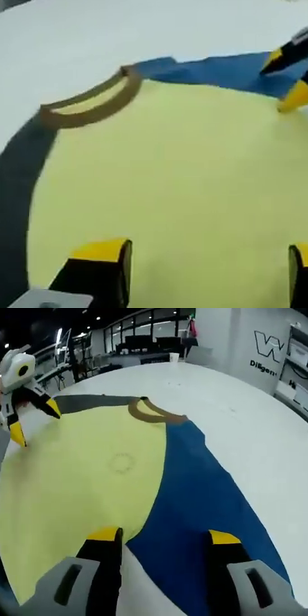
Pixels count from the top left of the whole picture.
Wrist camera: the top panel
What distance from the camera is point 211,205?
18.4 cm

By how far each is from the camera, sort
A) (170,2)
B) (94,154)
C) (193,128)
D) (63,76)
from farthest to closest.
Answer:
1. (170,2)
2. (63,76)
3. (193,128)
4. (94,154)

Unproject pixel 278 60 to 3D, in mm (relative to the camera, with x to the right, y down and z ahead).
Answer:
(175, -135, 290)

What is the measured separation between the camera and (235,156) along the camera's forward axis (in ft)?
0.71

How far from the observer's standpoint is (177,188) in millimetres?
194

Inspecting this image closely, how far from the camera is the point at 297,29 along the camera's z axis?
0.52 m

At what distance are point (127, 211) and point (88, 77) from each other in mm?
201

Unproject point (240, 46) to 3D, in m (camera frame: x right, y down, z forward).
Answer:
(0.153, -0.200, 0.386)

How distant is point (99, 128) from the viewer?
23.6 cm

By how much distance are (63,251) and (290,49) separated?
1.173 ft

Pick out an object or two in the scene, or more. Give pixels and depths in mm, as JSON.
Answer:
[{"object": "garment", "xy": [213, 209], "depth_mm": 182}]

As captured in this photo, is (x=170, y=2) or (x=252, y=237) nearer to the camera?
(x=252, y=237)

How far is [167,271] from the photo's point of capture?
0.495 ft

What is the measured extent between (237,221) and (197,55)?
274 mm

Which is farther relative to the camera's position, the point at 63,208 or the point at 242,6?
the point at 242,6

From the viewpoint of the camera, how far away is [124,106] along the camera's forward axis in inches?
10.11

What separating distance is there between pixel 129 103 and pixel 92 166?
0.294 feet

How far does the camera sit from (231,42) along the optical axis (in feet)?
1.29
